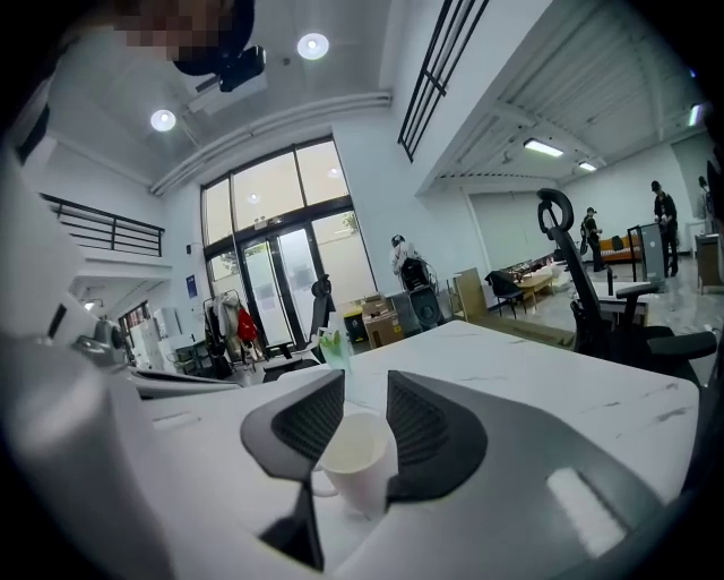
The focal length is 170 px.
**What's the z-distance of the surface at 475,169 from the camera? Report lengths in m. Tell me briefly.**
From where the picture was taken, the surface at 475,169 is about 2.615 meters away.

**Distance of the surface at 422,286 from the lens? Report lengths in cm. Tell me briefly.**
The surface at 422,286 is at a depth of 199.1 centimeters.

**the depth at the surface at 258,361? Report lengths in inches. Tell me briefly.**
Measured from the camera, the surface at 258,361 is 111.5 inches away.

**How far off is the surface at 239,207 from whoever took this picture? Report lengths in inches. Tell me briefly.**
The distance from the camera to the surface at 239,207 is 121.9 inches.

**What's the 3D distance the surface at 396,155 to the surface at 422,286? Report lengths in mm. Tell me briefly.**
Measured point to point, the surface at 396,155 and the surface at 422,286 are 2792 millimeters apart.

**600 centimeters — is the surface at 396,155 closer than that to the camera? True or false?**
True.

